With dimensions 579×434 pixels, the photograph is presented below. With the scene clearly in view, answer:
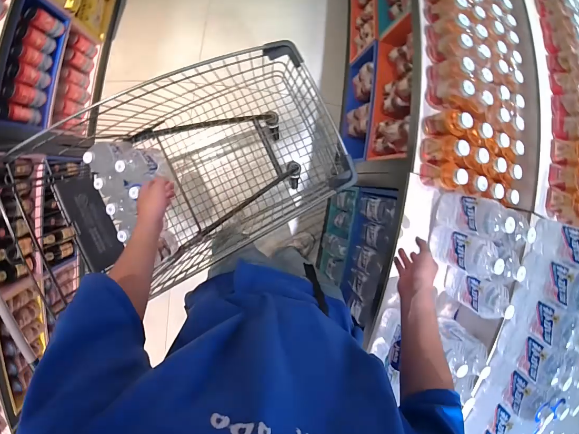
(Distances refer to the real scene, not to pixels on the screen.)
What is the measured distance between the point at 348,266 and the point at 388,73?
2.302ft

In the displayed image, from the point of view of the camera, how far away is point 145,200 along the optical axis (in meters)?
0.545

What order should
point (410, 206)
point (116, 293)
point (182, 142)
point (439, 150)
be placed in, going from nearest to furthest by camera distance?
point (116, 293) < point (439, 150) < point (410, 206) < point (182, 142)

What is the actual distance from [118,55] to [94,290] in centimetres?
145.4

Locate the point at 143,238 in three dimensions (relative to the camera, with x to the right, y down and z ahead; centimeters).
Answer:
(-23.5, 3.1, 48.5)

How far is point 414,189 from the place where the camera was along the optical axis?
72.3 centimetres

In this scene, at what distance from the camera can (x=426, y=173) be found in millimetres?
712

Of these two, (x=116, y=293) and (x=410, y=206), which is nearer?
(x=116, y=293)

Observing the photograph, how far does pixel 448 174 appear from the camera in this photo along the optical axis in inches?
26.71

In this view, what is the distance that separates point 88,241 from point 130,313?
0.469 m

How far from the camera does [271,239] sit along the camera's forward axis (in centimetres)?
148.5

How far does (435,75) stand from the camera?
2.210 ft

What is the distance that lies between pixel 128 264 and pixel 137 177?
1.425ft

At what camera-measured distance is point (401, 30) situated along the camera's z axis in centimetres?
92.5

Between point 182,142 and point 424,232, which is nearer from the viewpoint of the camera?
point 424,232

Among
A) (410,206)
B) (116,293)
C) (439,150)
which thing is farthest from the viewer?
(410,206)

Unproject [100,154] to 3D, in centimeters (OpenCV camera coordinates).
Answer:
(-50.6, -19.1, 77.2)

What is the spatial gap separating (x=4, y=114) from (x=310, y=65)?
1302mm

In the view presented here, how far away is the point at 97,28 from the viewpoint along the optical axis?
1.131m

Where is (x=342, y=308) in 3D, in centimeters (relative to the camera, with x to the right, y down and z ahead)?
(10.7, 17.4, 61.1)

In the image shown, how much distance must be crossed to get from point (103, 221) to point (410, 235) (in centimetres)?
77.4

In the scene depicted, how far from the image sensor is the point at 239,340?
350 mm

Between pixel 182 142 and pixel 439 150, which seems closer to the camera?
pixel 439 150
